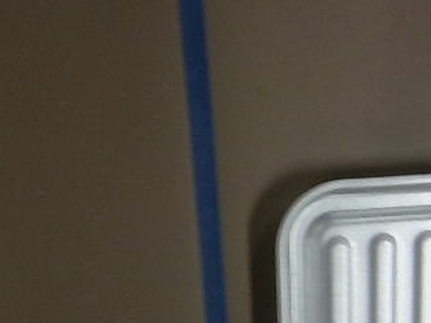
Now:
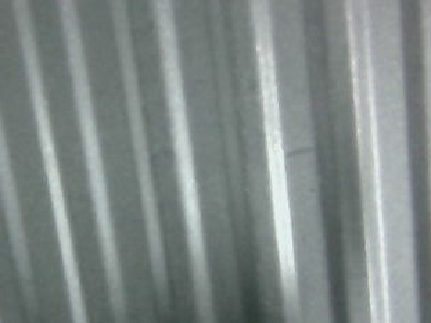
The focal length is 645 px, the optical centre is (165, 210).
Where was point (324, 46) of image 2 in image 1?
out of view
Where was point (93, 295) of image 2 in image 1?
out of view
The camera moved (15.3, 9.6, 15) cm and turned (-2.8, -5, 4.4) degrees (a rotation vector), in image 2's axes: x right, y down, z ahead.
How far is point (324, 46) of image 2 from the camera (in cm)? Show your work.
Match in image 1: out of view, so can't triangulate
Estimated depth ≈ 13.7 cm
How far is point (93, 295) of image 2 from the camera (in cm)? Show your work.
Match in image 1: out of view, so can't triangulate
Estimated depth ≈ 15.1 cm
